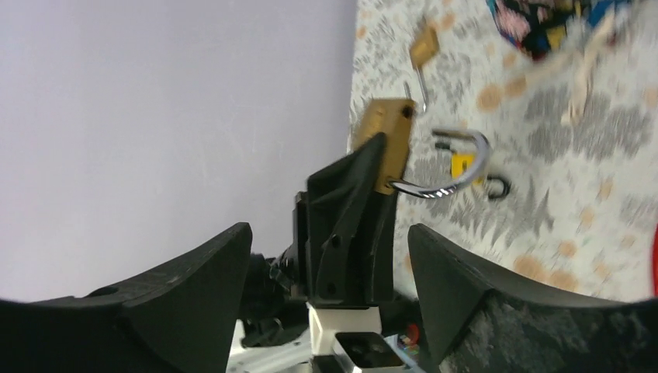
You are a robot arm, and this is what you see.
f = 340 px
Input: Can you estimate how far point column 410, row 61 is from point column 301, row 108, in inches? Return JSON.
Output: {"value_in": 11.3}
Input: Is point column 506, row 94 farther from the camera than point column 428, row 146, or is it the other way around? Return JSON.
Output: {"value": "point column 428, row 146"}
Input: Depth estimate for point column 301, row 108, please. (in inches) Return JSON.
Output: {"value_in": 31.4}
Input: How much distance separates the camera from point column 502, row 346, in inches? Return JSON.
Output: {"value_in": 2.7}
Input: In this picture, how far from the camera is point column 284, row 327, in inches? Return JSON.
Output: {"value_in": 13.6}
